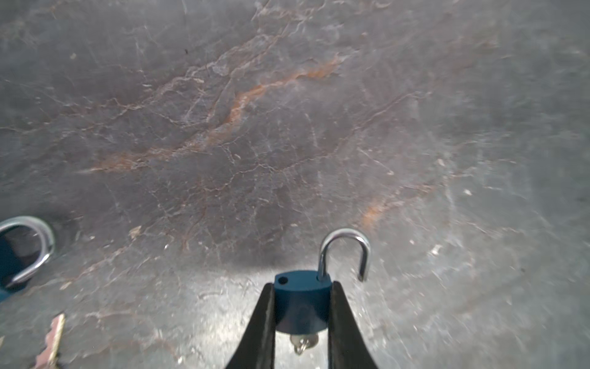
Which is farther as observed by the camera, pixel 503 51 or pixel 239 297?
pixel 503 51

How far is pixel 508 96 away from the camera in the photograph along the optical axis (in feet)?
0.53

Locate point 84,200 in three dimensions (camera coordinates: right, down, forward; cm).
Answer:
(-12.8, 1.2, 12.3)

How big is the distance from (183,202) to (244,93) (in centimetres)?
7.7

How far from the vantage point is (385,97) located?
0.15 meters

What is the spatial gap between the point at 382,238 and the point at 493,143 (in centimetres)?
11.3

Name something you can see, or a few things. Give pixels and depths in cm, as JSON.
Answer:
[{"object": "shackle", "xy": [345, 246], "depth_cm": 14.2}, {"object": "key", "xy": [301, 343], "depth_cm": 9.8}, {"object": "blue padlock", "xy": [300, 307], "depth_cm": 8.5}]

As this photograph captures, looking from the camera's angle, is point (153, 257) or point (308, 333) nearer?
point (308, 333)

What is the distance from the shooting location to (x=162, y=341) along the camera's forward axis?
0.415 ft

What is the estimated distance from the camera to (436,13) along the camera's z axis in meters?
0.16

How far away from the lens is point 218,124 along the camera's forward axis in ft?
0.44

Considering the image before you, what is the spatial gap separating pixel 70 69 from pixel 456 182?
0.27 meters

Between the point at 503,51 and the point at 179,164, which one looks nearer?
the point at 179,164

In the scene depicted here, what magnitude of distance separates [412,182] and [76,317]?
0.23 metres

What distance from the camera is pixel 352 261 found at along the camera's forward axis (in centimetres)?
14.3

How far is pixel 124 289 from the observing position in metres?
0.12

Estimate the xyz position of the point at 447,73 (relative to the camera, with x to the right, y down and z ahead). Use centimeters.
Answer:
(11.3, -7.4, 15.6)

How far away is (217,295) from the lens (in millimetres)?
131
